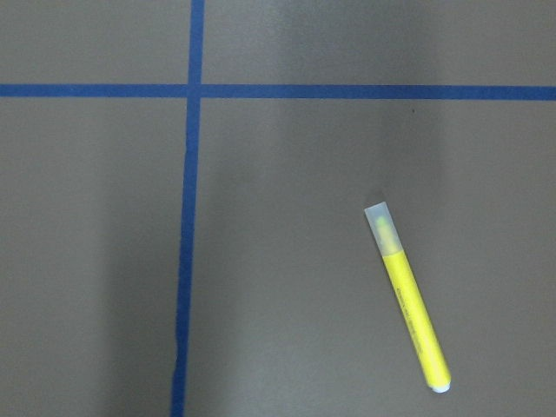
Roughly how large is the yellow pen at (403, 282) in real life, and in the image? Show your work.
Physical size ≈ 13.7 cm
Edges: (375, 205), (443, 392)
Apparent size = sqrt((443 - 375)^2 + (392 - 205)^2) = 199 px
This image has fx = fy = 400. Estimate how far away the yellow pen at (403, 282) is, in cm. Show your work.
Depth = focal length * physical size / apparent size = 400 * 13.7 / 199 = 27.5 cm
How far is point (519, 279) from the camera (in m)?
0.285
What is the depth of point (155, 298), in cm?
29.7
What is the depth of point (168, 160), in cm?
29.9
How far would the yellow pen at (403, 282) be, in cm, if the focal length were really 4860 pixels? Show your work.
Depth = focal length * physical size / apparent size = 4860 * 13.7 / 199 = 334.6 cm
